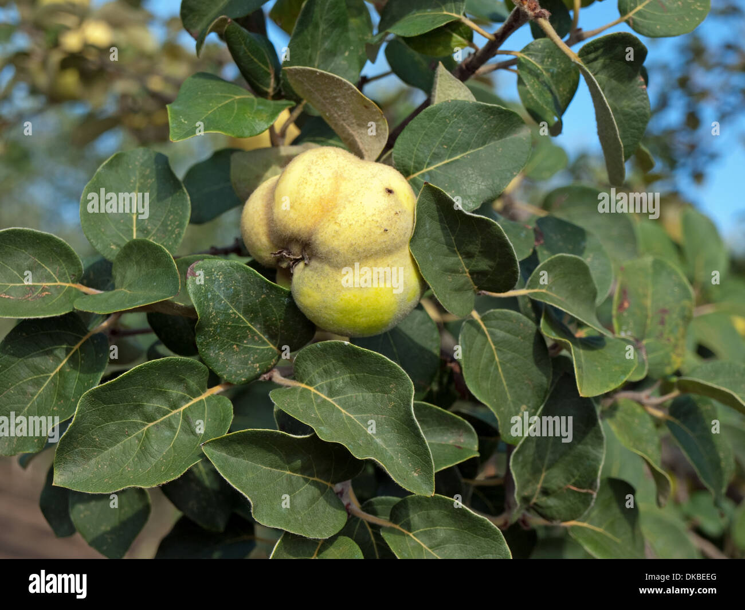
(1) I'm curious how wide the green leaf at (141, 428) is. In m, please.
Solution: 0.054 m
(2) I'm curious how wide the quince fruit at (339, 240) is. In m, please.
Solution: 0.090 m
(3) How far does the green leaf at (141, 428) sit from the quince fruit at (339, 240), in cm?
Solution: 13.0 cm
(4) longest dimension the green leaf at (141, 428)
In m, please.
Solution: 0.088 m
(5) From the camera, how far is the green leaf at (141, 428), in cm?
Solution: 41.5 cm
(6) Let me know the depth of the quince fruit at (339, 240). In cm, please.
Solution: 40.4 cm
